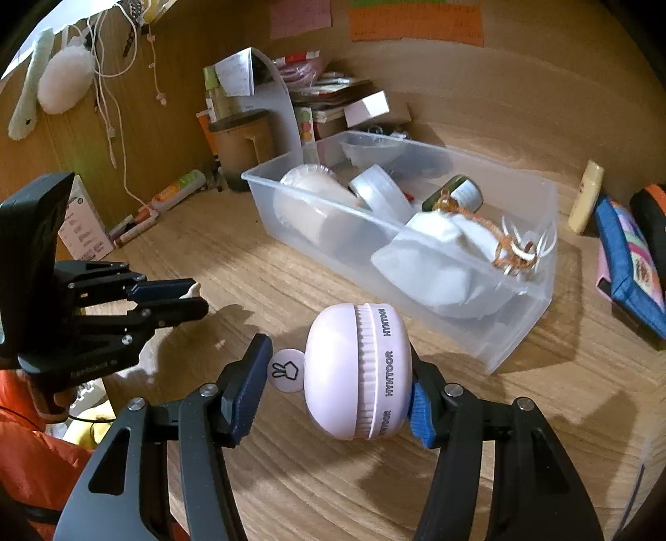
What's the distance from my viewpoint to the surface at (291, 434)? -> Approximately 0.130 m
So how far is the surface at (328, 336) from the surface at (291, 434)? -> Approximately 0.084 m
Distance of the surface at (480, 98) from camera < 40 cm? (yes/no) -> Yes
